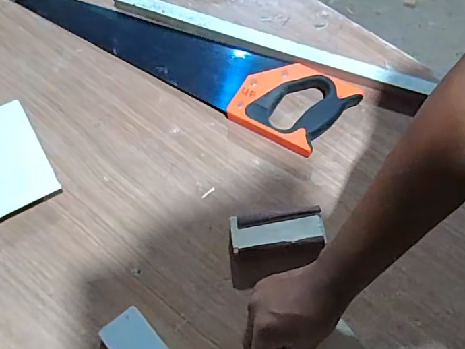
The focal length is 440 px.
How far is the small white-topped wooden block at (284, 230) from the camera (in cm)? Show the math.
Edges: (229, 235), (324, 225)
Physical span ~ 11.2 cm
Span in pixels = sqrt((324 - 229)**2 + (235 - 225)**2) = 96 px
Depth = focal length * physical span / span in pixels = 440 * 11.2 / 96 = 51.3 cm
